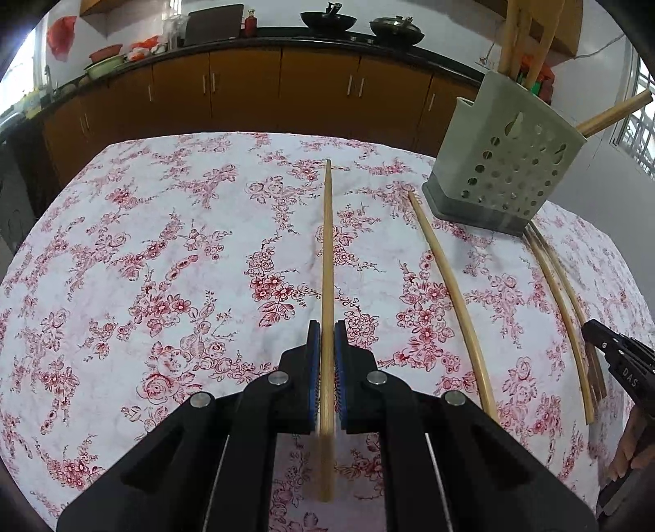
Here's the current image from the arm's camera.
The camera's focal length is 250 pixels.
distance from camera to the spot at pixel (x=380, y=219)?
The distance between the lens and the spot at pixel (x=380, y=219) is 20.2 cm.

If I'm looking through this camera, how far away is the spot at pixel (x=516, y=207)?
The depth of the spot at pixel (x=516, y=207) is 20.1 cm.

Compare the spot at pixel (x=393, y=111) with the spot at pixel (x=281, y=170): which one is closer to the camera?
Comparing the spot at pixel (x=393, y=111) and the spot at pixel (x=281, y=170), the smaller distance from the camera belongs to the spot at pixel (x=281, y=170).

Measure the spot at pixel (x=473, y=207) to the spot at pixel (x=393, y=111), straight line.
As the crow flies, the spot at pixel (x=473, y=207) to the spot at pixel (x=393, y=111) is 122.6 cm.

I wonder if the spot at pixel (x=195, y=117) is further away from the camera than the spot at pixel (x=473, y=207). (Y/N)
Y

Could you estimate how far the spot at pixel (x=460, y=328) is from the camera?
The estimated depth of the spot at pixel (x=460, y=328) from the camera is 14.5 cm.

